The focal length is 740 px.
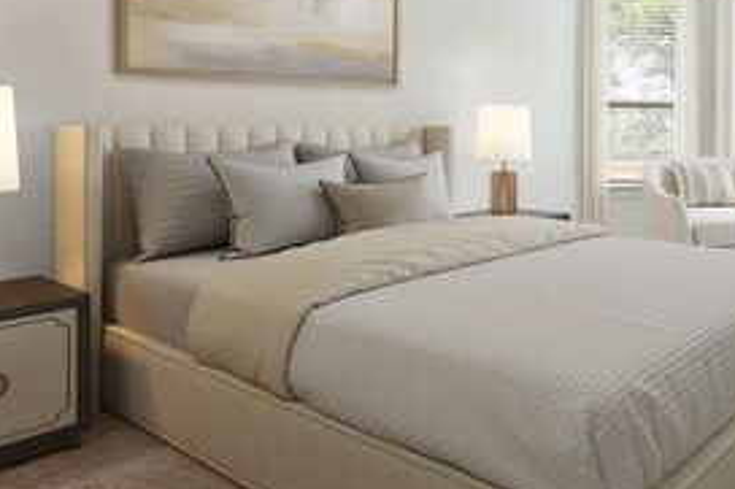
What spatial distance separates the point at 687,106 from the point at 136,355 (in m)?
4.55

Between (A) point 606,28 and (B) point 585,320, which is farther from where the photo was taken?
(A) point 606,28

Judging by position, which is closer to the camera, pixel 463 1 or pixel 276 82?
pixel 276 82

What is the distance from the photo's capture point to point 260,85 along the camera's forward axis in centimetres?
383

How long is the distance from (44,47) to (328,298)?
176cm

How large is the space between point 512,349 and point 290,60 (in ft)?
8.45

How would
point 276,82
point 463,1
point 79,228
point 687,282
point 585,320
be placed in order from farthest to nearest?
point 463,1 > point 276,82 > point 79,228 > point 687,282 > point 585,320

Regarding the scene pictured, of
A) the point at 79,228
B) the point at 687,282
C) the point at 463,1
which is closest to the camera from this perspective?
the point at 687,282

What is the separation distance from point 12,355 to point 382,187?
4.82 feet

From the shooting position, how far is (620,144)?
580 centimetres

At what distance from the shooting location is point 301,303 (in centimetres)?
223

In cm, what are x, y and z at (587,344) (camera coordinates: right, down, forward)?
(53, 23, 173)

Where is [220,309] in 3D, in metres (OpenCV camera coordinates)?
(-0.43, 0.18, 2.49)

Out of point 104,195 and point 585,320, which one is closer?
point 585,320

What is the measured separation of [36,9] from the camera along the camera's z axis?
310 centimetres

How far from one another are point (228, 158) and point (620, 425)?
7.51 ft

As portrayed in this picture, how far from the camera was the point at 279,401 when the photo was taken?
2.28 meters

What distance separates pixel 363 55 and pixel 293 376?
2.47 meters

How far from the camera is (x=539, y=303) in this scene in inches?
81.5

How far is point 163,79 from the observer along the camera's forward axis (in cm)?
349

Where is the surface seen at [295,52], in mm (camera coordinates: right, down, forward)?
(-357, -1019, 3900)

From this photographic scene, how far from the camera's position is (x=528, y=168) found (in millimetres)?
5374

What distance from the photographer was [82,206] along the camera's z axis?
122 inches
